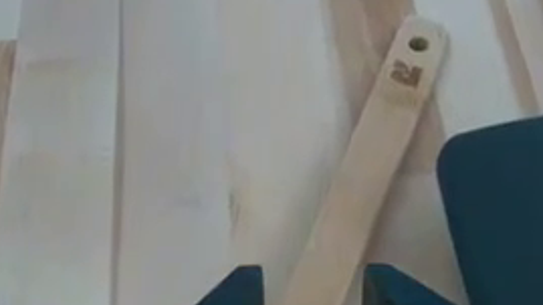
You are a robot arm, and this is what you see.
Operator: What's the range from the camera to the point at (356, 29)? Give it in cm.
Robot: 29.5
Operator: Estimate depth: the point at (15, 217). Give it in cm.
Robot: 23.9
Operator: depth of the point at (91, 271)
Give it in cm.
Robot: 23.1
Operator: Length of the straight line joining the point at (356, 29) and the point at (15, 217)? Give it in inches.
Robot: 6.5
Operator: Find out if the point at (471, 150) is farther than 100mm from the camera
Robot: yes
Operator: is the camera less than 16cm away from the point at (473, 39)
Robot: no
